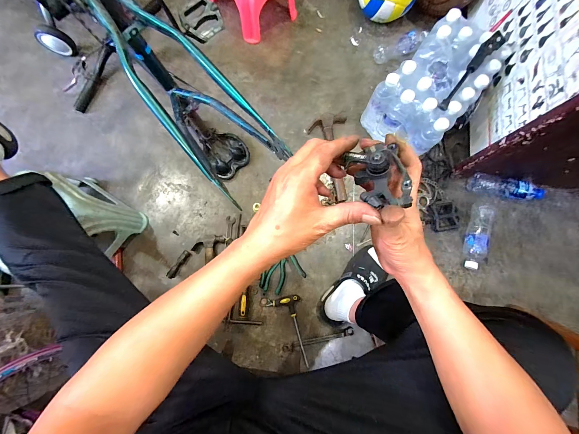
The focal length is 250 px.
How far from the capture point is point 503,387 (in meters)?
0.250

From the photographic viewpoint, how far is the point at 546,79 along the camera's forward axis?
61.4 centimetres

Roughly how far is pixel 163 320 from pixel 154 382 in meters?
0.058

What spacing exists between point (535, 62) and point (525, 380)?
0.792m

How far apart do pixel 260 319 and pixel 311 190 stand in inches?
24.84

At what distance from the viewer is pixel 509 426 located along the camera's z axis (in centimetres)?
23.8

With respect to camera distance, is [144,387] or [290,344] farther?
[290,344]

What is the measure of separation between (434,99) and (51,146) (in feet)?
3.992

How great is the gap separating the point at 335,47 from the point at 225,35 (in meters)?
0.442

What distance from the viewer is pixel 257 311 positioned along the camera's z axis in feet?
2.526

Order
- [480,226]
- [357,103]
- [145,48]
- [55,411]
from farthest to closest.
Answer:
[357,103] > [480,226] > [145,48] > [55,411]

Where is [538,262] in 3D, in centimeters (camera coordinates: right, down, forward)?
(81.3, 14.9, 82.6)

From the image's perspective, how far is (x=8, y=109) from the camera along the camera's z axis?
894 millimetres

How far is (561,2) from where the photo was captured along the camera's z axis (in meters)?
0.600

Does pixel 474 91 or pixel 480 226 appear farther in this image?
pixel 480 226

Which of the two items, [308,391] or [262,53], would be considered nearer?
[308,391]

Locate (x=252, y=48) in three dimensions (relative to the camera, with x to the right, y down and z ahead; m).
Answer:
(-0.142, -0.638, 0.955)

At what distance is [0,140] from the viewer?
24.95 inches

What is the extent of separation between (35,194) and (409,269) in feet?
2.378

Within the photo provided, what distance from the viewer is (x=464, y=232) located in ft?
2.684

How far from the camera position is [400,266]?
0.290 metres

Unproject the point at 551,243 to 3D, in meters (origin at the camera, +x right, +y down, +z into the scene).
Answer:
(0.854, 0.085, 0.825)

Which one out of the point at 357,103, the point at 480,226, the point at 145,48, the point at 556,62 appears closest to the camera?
the point at 145,48
